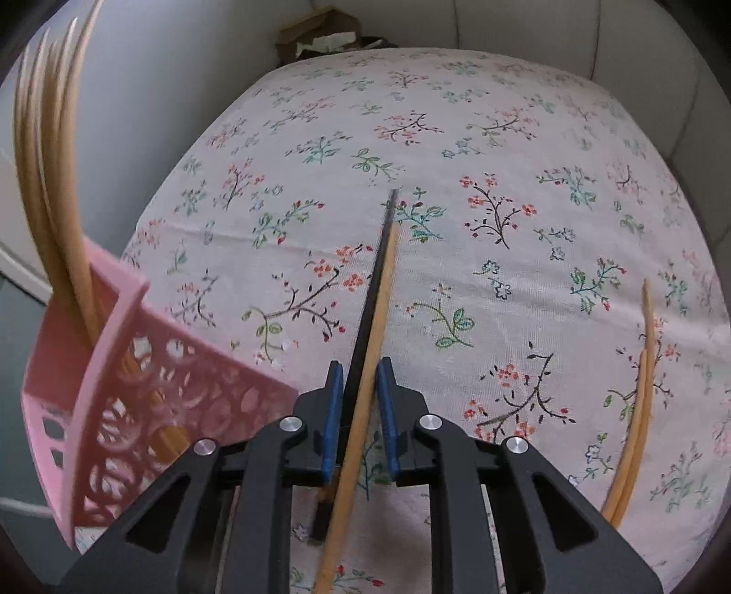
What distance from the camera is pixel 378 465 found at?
4.23 inches

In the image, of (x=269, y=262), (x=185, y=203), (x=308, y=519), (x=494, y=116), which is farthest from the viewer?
(x=185, y=203)

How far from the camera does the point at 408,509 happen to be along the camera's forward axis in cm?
9.5

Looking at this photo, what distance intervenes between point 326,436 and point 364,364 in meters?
0.048

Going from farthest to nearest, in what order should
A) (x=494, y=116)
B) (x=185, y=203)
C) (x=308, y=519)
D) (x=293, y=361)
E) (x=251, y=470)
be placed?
1. (x=185, y=203)
2. (x=494, y=116)
3. (x=293, y=361)
4. (x=308, y=519)
5. (x=251, y=470)

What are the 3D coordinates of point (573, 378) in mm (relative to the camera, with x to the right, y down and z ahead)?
(102, 36, 102)

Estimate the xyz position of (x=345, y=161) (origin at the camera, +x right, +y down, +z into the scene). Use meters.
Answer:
(-0.011, -0.105, 0.190)

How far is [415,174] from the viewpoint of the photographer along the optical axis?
0.564 ft

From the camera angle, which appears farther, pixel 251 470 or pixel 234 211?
pixel 234 211

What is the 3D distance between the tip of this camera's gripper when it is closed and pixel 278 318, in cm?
5.6

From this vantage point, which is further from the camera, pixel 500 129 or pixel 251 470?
pixel 500 129

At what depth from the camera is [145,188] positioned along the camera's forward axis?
1.061 ft

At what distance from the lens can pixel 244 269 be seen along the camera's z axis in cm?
16.7

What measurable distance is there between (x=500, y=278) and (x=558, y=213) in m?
0.070

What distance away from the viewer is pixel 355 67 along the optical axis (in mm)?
279

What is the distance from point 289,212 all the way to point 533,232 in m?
0.155

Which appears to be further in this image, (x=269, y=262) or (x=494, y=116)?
(x=494, y=116)

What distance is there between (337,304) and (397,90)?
24.3cm

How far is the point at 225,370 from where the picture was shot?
76 mm

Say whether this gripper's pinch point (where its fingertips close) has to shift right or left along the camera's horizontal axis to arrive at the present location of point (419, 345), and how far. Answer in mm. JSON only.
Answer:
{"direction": "right", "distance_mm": 26}

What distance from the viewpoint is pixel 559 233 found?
0.439 feet

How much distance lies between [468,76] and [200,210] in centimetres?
31.5

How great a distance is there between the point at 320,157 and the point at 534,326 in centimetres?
18.8

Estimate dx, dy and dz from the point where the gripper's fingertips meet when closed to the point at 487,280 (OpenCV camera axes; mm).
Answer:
(64, -48, 3)

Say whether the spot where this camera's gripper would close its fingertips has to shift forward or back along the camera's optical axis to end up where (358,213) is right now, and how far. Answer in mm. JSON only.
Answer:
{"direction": "forward", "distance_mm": 37}

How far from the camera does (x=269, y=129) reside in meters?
0.237

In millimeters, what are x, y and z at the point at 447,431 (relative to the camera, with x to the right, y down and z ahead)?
(25, 37, 73)
